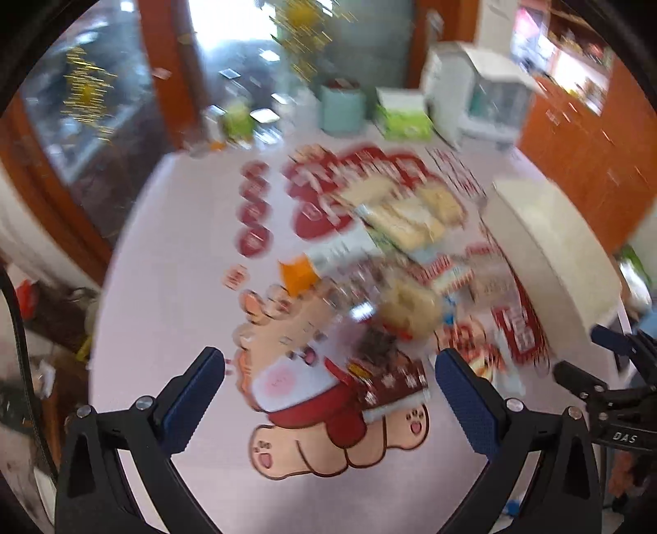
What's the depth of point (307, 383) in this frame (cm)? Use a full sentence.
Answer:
Point (307, 383) appears at a camera distance of 27.4cm.
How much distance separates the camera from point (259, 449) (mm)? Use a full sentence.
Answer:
Along the camera's viewing axis, point (259, 449) is 231mm out.
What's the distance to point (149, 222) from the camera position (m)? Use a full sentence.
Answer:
The distance between the lens and point (149, 222) is 0.413m.
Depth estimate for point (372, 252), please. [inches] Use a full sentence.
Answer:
The range from the camera to point (372, 252) is 12.0in.
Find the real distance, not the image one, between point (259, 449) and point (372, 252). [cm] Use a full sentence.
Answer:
A string stretched from point (259, 449) to point (372, 252) would measure 27.1cm.
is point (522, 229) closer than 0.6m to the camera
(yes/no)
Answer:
Yes
